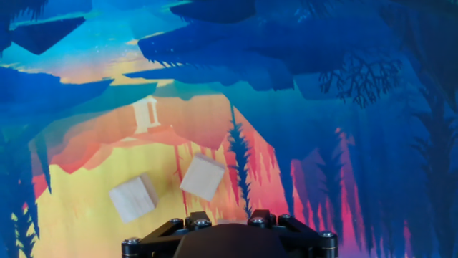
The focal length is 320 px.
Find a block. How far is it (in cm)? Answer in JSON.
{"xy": [134, 197], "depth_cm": 27.8}
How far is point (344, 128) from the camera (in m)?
0.310
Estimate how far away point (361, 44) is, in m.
0.306
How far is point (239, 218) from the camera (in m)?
0.312
